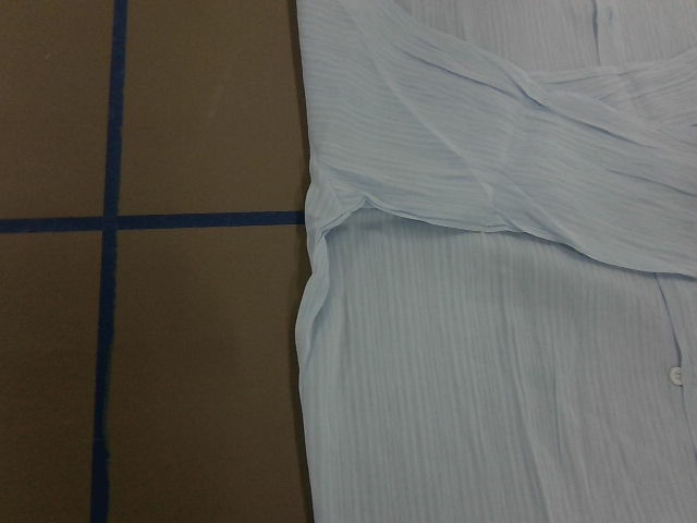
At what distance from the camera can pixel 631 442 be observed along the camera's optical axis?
329 millimetres

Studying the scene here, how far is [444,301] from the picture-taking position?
1.120 ft

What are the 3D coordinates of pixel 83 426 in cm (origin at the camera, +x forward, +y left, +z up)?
(29.5, 15.5, -9.5)

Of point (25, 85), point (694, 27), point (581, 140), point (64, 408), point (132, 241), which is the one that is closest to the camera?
point (64, 408)

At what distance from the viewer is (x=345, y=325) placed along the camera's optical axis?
328mm

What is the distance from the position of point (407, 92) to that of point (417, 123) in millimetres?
28

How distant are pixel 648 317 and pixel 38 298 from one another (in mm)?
403

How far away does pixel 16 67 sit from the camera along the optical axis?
1.154 feet

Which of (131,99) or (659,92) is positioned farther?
(659,92)

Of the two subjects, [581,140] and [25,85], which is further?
[581,140]

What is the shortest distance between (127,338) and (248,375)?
7.7 cm

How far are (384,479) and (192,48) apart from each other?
0.327m

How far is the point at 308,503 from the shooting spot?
0.979ft

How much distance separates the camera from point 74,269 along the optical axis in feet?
1.045

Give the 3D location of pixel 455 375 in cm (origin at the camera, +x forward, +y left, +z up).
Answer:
(32.8, -6.9, -7.2)

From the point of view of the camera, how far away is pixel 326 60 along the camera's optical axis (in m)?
0.382

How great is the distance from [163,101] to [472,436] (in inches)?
12.10

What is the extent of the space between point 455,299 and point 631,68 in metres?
0.253

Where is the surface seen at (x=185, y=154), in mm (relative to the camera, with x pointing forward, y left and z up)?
(349, 112, 76)

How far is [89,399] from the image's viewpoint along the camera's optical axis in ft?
0.982

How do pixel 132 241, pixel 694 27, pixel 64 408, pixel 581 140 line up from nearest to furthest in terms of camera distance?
pixel 64 408 → pixel 132 241 → pixel 581 140 → pixel 694 27

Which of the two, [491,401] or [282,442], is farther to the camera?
[491,401]

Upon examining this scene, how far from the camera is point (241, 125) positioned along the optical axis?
35.9cm
